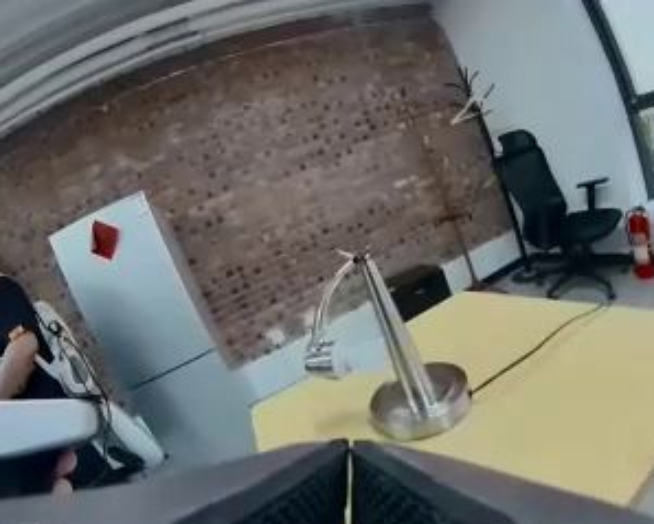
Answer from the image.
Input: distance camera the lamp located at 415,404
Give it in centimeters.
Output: 40.8 centimeters.
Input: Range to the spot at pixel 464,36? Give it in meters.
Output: 2.350 meters.
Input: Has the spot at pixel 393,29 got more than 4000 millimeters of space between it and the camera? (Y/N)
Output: N.
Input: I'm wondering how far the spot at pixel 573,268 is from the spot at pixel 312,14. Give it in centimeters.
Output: 267.2 centimeters.
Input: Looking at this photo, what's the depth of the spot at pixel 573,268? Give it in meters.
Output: 1.917 meters.
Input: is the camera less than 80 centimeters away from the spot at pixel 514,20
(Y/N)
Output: N.
